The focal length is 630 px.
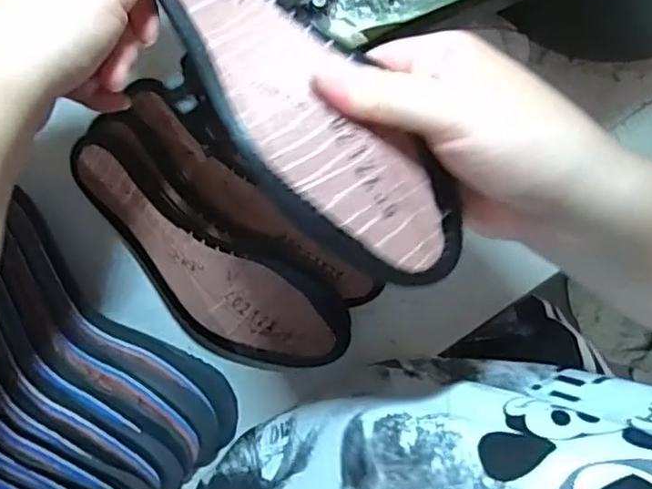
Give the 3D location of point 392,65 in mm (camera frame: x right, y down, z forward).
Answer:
(28, -77, 266)

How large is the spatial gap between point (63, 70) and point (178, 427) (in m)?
0.268

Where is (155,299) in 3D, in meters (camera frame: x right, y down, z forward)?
(-0.122, 0.038, 0.450)

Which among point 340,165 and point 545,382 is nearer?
point 340,165

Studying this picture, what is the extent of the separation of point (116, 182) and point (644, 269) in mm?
320

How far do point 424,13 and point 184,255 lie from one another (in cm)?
22.7

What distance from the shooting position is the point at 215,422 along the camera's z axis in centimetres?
43.5

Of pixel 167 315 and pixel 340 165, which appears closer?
pixel 340 165

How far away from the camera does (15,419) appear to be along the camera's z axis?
0.390 metres

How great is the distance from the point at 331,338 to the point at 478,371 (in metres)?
0.099

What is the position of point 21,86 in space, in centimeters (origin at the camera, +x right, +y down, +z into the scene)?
(-10.4, -5.4, 20.7)

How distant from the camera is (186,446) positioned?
1.388 ft

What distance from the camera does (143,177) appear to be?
421 millimetres

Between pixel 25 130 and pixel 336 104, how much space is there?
0.118 metres

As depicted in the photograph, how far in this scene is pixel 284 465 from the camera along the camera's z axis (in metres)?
0.357

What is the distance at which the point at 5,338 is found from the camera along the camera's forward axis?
15.60 inches

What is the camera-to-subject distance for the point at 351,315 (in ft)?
1.466

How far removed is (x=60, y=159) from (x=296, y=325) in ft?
0.661

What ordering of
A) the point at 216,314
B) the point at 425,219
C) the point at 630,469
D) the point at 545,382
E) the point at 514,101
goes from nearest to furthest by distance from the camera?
the point at 630,469, the point at 514,101, the point at 425,219, the point at 545,382, the point at 216,314

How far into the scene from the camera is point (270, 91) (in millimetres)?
252

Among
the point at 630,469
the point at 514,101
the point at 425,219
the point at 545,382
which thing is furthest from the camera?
the point at 545,382

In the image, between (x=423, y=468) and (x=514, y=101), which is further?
(x=423, y=468)

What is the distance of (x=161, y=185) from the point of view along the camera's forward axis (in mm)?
424
